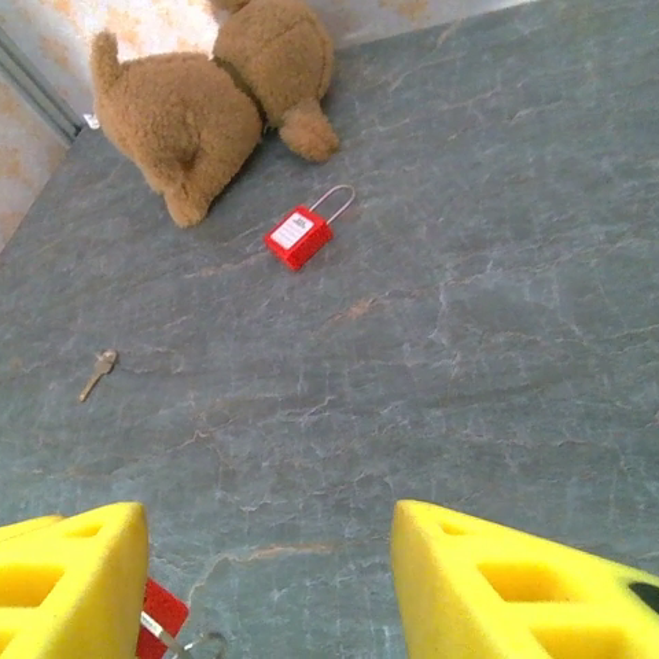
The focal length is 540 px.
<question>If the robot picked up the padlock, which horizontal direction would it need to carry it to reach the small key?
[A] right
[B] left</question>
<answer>B</answer>
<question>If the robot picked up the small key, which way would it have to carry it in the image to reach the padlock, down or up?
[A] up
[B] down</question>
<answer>A</answer>
